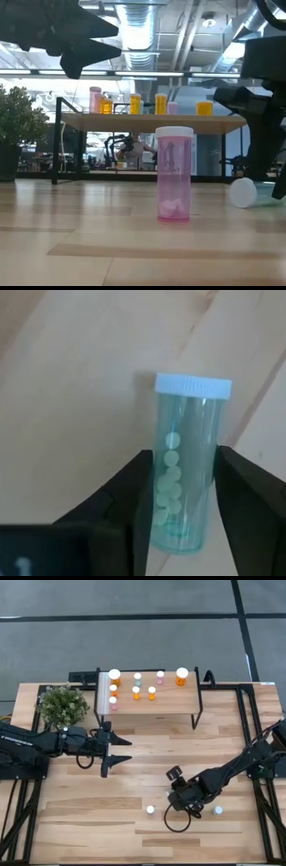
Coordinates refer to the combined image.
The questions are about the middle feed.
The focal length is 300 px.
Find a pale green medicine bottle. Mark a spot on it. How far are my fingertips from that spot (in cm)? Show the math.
Where the fingertips would meet: pixel (183, 460), depth ≈ 10.9 cm
Pale green medicine bottle: pixel (185, 442), depth ≈ 11.0 cm
Ahead = object depth - fingertip depth = 11.0 - 10.9 = 0.1 cm
Right of the fingertips ≈ 0.1 cm
Down from the fingertips ≈ -0.6 cm
Distance = sqrt(ahead^2 + right^2 + down^2) = sqrt(0.1^2 + 0.1^2 + (-0.6)^2) = 0.6 cm
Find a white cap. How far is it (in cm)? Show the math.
Location: (192, 385)
Edge pixels: (155, 382), (231, 390)
Size in the image = sqrt((231 - 155)^2 + (390 - 382)^2) = 76 px
Actual size ≈ 2.8 cm
Distance = focal length * actual size / size in the image = 300 * 2.8 / 76 = 11.1 cm
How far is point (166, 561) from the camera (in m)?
0.123
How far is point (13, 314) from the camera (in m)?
0.096
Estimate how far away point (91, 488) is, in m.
0.110
